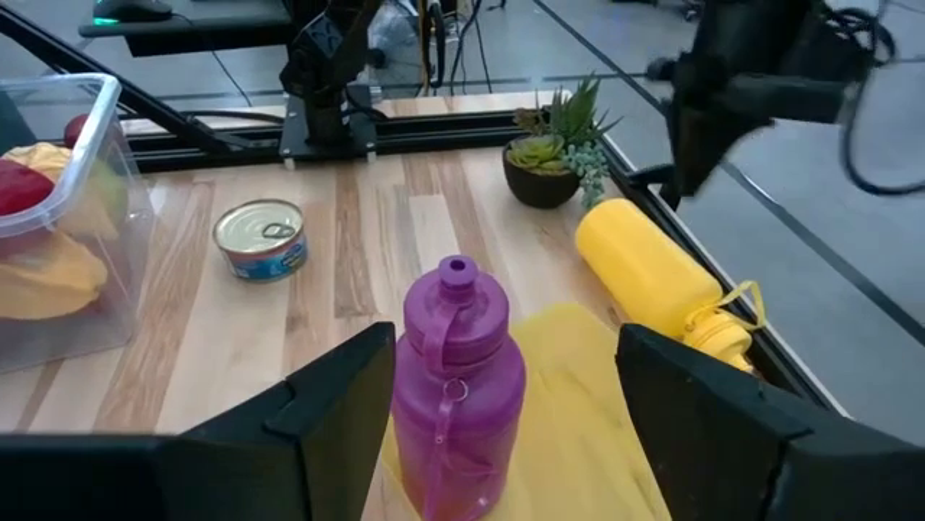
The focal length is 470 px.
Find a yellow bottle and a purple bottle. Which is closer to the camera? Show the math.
Yellow bottle: at (654, 280), depth ≈ 40.5 cm
Purple bottle: at (458, 379), depth ≈ 21.2 cm
Depths: 21.2 < 40.5
Closer: purple bottle
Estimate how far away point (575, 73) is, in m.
3.12
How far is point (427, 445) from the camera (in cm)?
22.4
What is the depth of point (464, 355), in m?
0.20
